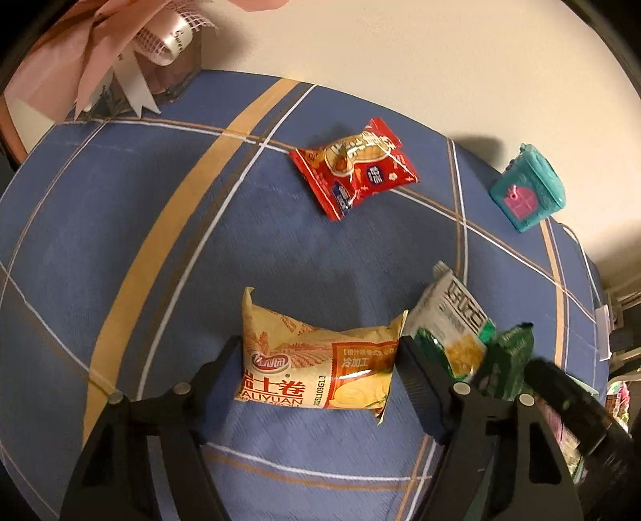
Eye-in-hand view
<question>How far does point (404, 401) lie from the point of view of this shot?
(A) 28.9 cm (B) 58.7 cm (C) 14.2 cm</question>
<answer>(C) 14.2 cm</answer>
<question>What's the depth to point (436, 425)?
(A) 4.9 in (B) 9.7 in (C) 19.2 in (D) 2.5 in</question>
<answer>(D) 2.5 in</answer>
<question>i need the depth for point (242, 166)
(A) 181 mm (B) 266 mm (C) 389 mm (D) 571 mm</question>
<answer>(A) 181 mm</answer>
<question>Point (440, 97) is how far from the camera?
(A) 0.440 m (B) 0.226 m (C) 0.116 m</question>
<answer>(B) 0.226 m</answer>
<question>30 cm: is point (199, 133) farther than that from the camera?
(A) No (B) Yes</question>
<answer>(A) No</answer>
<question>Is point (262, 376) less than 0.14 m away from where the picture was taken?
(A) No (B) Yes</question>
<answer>(B) Yes</answer>
